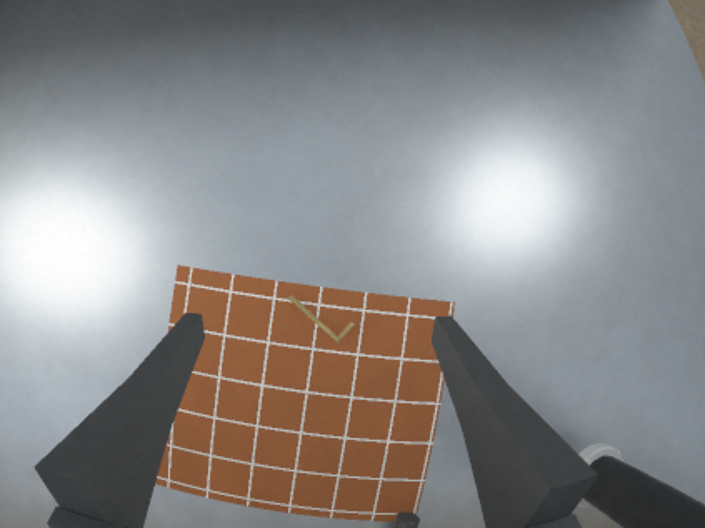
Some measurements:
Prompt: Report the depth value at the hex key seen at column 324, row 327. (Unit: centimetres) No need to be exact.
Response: ~42 centimetres.

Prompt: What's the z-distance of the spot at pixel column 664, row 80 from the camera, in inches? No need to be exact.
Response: ~20 inches.

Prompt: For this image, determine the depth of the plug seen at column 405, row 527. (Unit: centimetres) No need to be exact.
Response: ~38 centimetres.

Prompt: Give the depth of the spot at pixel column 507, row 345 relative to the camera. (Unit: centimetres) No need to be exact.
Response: ~44 centimetres.

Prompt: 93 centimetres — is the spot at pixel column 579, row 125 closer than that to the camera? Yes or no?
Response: Yes.

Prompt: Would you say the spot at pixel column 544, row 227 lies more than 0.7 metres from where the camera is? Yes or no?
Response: No.

